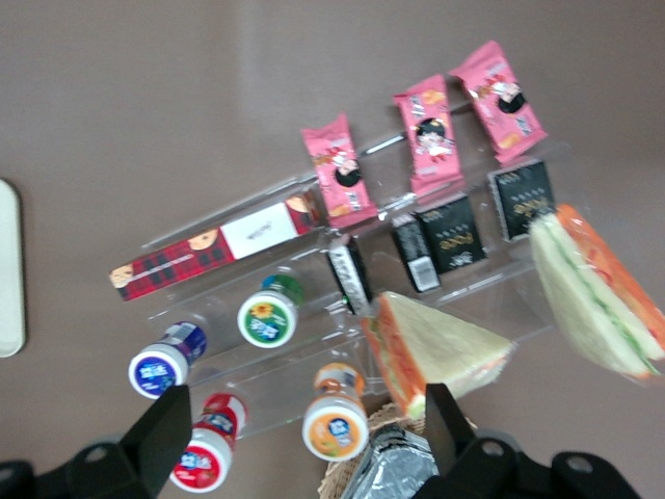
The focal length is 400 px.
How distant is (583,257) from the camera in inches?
13.29

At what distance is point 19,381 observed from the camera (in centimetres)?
61.1

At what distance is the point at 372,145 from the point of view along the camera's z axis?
51.6cm

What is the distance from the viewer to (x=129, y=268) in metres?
0.450

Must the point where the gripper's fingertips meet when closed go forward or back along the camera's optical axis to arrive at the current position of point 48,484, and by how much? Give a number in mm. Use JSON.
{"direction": "back", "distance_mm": 62}

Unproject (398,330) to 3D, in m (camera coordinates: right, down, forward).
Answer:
(0.052, 0.068, 0.342)

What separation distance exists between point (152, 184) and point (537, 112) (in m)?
0.511

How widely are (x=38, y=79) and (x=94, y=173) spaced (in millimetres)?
135

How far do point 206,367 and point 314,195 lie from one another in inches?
11.30

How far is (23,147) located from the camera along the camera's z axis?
21.21 inches

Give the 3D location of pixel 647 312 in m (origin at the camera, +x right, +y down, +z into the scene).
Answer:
(0.241, 0.048, 0.307)

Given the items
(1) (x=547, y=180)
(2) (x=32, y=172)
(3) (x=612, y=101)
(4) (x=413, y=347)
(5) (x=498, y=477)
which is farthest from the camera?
(2) (x=32, y=172)

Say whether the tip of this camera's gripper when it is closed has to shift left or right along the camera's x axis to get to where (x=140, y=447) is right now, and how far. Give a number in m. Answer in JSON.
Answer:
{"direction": "left", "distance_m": 0.042}

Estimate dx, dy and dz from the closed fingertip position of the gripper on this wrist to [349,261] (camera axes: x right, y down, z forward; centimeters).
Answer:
(2.2, -4.2, 24.5)

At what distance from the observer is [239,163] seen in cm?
52.9

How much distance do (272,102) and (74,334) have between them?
0.448 metres

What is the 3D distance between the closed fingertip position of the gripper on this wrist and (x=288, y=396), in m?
0.439

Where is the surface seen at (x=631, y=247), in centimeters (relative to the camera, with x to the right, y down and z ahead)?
(39.3, -0.3, 52.9)

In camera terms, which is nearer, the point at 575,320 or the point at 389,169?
the point at 575,320

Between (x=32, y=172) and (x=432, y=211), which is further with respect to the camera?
(x=32, y=172)

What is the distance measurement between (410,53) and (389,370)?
38.0 cm

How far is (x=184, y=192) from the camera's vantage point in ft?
1.772

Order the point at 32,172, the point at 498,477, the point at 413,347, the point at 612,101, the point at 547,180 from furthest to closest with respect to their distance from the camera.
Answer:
the point at 32,172 > the point at 612,101 > the point at 547,180 > the point at 413,347 > the point at 498,477

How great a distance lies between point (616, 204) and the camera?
1.702ft

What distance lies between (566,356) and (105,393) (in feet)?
2.245

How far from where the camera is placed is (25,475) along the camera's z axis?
0.298 feet

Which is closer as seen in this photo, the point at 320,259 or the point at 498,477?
the point at 498,477
